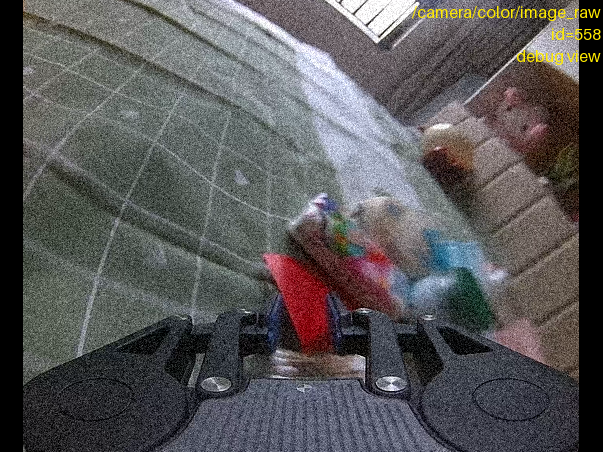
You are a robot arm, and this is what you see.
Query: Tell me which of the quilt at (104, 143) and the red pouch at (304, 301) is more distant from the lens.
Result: The red pouch.
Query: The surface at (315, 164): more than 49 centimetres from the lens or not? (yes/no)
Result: No.
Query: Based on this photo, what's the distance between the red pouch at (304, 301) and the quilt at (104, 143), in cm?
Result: 15.5 centimetres.
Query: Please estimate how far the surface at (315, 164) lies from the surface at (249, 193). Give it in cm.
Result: 13.8 centimetres.
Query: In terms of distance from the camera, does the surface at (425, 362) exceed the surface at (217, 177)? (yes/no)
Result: No.
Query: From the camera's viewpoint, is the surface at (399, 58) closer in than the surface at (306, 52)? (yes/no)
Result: No.
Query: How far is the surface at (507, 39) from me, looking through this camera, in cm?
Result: 148.7 centimetres.
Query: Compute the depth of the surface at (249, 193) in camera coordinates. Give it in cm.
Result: 22.1 centimetres.
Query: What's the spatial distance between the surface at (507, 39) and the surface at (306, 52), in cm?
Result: 183.4 centimetres.
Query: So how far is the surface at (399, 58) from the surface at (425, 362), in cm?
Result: 224.0 centimetres.
